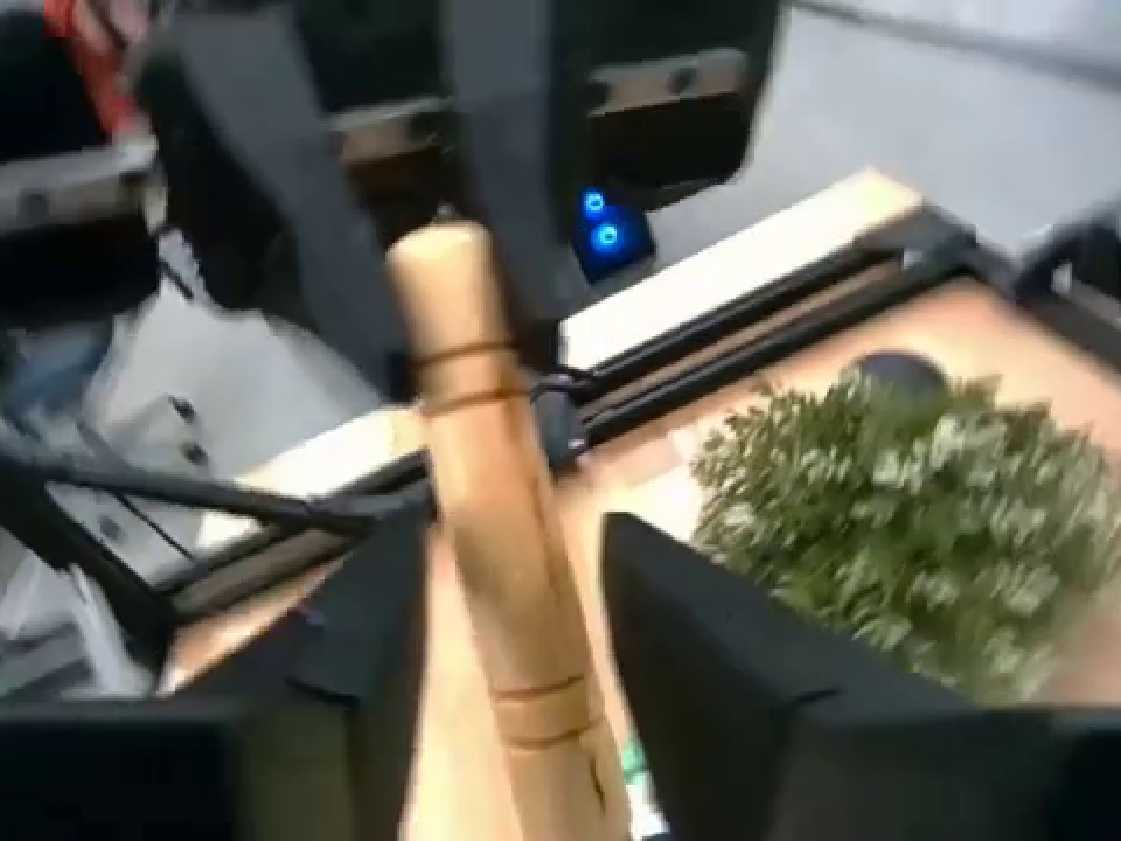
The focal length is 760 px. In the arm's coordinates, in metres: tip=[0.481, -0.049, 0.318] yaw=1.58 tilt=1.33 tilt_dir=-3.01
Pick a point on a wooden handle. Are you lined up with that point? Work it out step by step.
Wooden handle: pixel (493, 482)
Going straight down, the gripper lands at: (524, 546)
Offset right in the image ≈ 0.001 m
Offset up in the image ≈ 0.000 m
Image right, in the arm's axes = (cos(yaw), sin(yaw)) = (cos(1.58), sin(1.58)) = (-0.009, 1.000)
Image up, in the arm's axes = (-sin(yaw), cos(yaw)) = (-1.000, -0.009)
Move = offset right × image right + offset up × image up = 0.001 × (-0.009, 1.000) + 0.000 × (-1.000, -0.009) = (0.000, 0.001) m
Goal = tip + move = (0.481, -0.049) + (0.000, 0.001) = (0.481, -0.048) m
Distance to move = √(0.000² + 0.001²) = 0.001 m
Lined up (within 0.02 m)? 0.001 < 0.02, so yes
